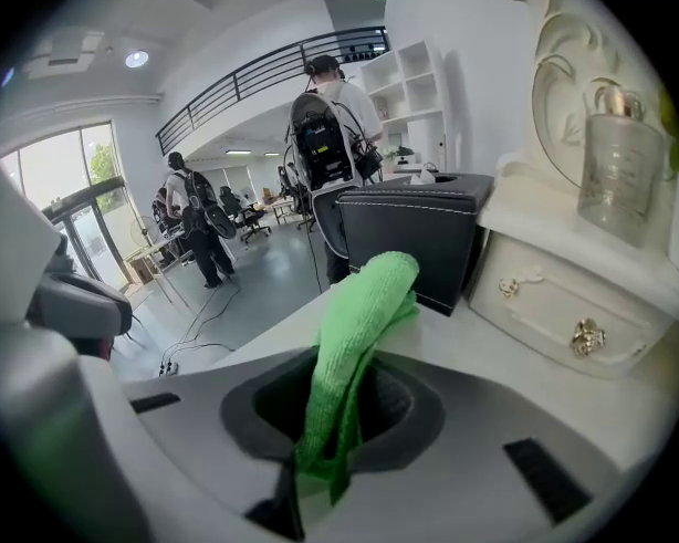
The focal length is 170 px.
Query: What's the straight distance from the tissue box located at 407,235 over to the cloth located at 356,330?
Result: 0.3 ft
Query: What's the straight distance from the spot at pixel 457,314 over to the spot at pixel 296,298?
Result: 4.4 ft
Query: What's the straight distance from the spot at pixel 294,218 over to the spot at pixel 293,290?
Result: 8.3 ft
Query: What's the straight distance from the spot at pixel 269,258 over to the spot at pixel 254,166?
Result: 12.0 ft
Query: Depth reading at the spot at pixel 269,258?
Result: 7.0 ft
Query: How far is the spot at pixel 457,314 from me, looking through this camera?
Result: 0.4 ft
